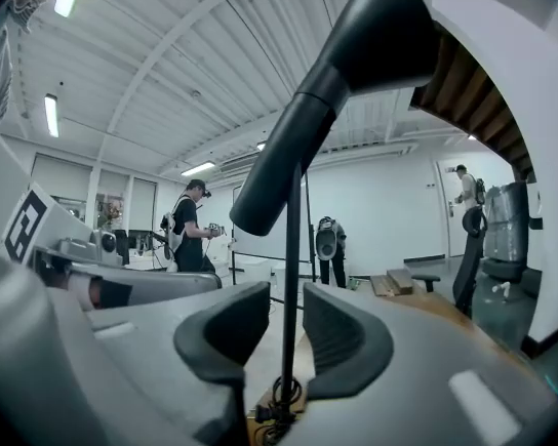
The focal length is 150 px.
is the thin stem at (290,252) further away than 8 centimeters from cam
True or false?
true

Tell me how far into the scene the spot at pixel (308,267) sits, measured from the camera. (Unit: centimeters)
Looks like 336.1 centimeters.

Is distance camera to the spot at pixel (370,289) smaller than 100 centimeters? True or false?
false

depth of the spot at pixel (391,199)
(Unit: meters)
Approximately 2.729 meters.

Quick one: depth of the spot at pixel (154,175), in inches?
It's 150.8 inches away.

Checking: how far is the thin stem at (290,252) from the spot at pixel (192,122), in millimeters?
Estimated: 3051 millimeters.

